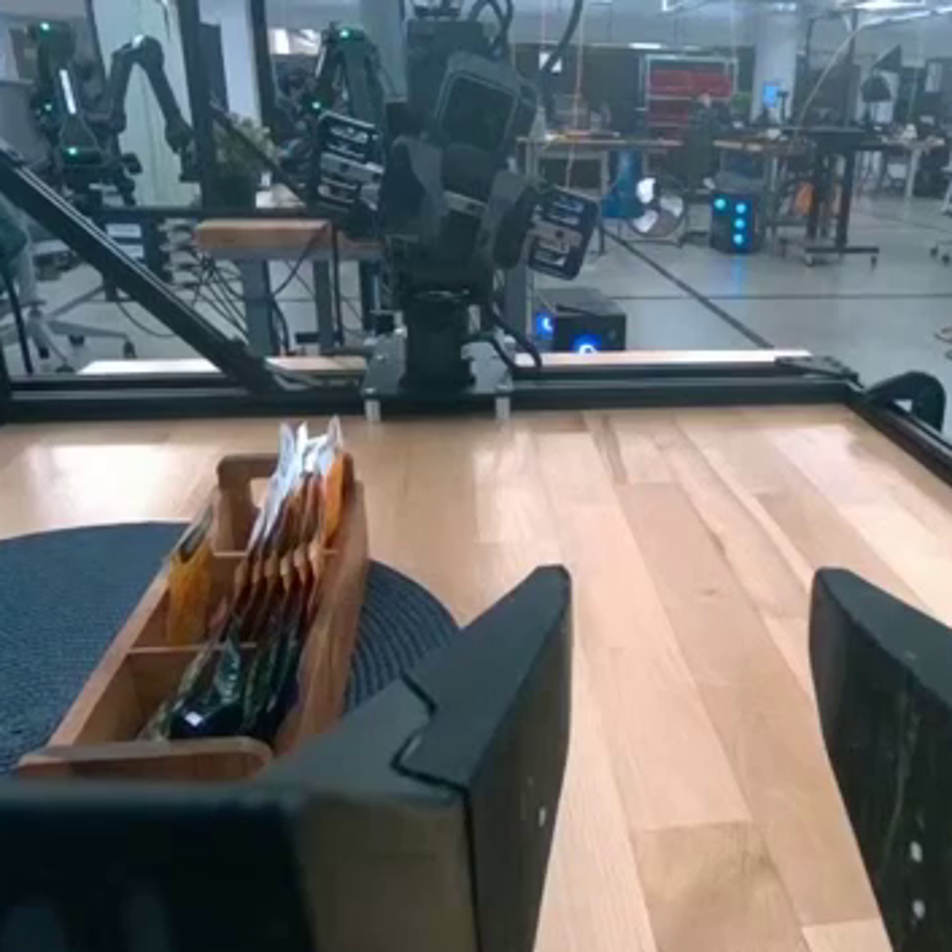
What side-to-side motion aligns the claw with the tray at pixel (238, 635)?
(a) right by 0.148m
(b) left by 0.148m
(b)

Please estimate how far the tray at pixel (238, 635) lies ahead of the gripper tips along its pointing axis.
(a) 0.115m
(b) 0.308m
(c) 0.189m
(c)

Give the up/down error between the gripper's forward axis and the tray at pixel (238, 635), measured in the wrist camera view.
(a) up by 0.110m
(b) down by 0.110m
(b)

